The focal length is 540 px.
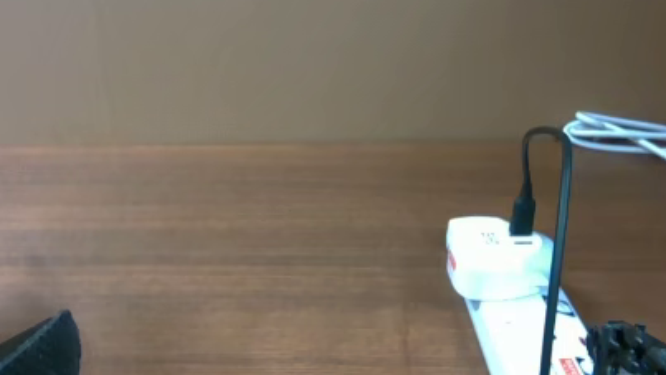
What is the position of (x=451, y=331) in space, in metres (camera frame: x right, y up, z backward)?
(0.081, -0.097, -0.370)

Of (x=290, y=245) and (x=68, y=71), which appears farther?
(x=68, y=71)

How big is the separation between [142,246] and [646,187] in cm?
49.7

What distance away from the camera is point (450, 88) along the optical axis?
0.631 metres

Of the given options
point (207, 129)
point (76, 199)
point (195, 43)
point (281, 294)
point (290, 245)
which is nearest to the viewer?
point (281, 294)

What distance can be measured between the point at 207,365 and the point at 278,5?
0.387m

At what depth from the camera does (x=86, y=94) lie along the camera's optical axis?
2.008 feet

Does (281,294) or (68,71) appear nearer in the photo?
(281,294)

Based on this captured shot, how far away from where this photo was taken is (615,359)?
0.090 meters

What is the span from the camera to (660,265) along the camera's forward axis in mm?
435

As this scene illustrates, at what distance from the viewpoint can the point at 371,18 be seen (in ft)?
1.925

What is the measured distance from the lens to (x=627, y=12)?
1.959ft

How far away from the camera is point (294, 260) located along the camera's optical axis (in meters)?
0.441

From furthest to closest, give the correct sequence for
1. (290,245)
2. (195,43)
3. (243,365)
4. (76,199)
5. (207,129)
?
(207,129), (195,43), (76,199), (290,245), (243,365)

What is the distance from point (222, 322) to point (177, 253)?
0.314ft

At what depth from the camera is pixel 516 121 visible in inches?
25.84

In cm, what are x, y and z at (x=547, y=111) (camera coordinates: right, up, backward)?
(26.5, 9.4, -65.2)

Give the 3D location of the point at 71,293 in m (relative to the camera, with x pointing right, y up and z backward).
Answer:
(-0.193, -0.078, -0.404)

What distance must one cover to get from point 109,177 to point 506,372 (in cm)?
43.4

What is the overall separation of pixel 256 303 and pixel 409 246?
0.453 ft

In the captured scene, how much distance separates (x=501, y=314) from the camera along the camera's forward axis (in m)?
0.346

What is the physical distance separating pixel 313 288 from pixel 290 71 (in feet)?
0.957

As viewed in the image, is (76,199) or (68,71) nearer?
(76,199)
